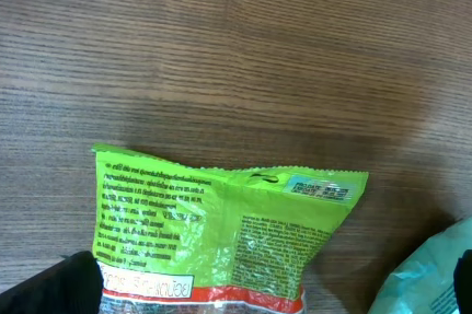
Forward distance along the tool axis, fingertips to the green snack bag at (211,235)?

7.0 centimeters

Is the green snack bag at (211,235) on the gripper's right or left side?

left

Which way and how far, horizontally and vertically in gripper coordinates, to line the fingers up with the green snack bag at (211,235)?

left 3.4 centimeters, down 4.8 centimeters

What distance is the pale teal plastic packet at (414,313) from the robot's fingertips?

15.9 centimeters

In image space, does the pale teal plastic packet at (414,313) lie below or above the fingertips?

below

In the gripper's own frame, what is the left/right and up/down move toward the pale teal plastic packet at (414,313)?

right 8.2 centimeters, down 11.3 centimeters

